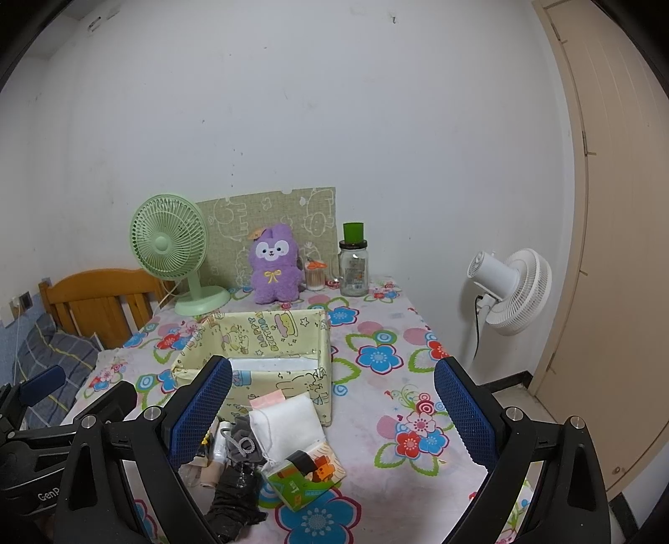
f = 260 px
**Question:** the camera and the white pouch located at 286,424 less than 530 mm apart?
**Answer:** yes

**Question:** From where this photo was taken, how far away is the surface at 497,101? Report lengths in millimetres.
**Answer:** around 593 mm

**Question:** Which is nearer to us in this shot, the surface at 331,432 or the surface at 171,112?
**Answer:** the surface at 331,432

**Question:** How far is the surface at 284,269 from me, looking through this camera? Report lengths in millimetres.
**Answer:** around 653 mm

